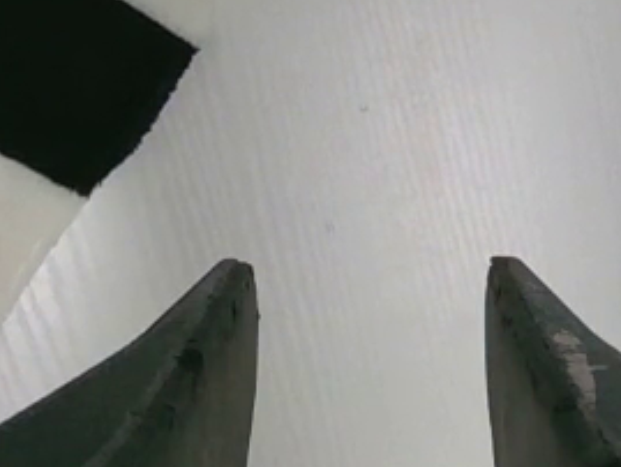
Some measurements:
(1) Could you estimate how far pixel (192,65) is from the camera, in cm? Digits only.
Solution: 29.6
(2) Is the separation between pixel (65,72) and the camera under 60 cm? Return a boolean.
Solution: true
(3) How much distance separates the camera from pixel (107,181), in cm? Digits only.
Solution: 30.2
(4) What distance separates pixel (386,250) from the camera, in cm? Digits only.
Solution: 32.7
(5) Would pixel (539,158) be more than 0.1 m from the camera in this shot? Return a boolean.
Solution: true
